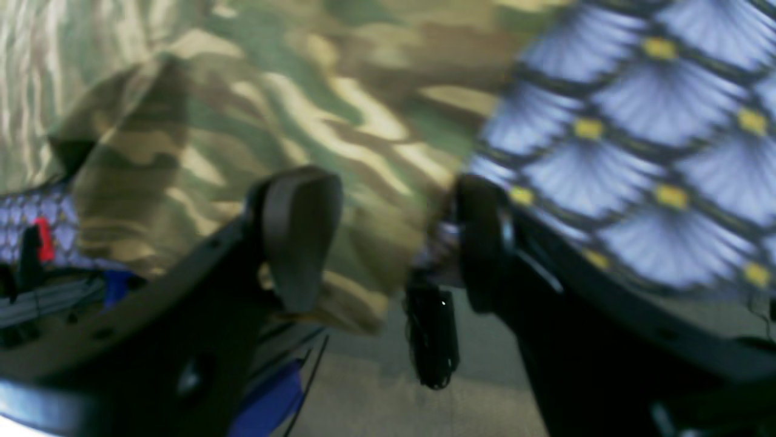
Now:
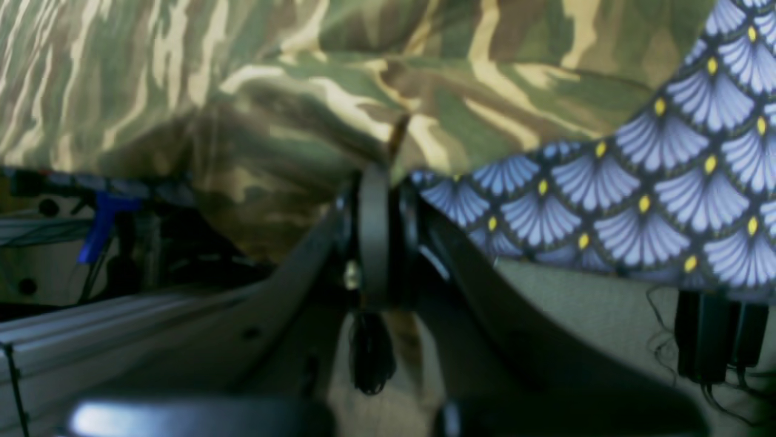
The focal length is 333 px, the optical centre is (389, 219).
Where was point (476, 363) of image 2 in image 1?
on the gripper
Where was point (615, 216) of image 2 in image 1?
[629, 216]
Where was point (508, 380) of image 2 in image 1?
on the gripper
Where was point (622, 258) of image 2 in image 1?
[653, 274]
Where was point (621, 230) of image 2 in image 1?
[643, 235]
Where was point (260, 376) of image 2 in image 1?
on the gripper
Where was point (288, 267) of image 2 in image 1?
on the gripper
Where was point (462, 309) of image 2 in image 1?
on the gripper
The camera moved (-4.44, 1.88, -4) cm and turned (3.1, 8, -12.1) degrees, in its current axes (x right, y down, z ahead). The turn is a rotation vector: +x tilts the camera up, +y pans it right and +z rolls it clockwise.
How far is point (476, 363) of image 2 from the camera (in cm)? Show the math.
Match in image 1: it moves with the camera, so can't triangulate
Depth by eye ≈ 6.3 cm
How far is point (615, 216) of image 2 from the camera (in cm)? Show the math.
Match in image 1: (629, 216)
Lens distortion: small
With the camera's turn undone = (629, 216) rotated by (-3.1, -8, 12.1) degrees = (560, 275)
Disparity in y = 275 - 216 = 59 px
Pixels from centre = 275 - 219 = 56 px
Depth = (focal length · move down - pixels from centre · move ahead) / disparity = (333 · 1.88 - 56 · (-4)) / 59 = (626.04 - (-224)) / 59 = 850.04 / 59 = 14.4 cm
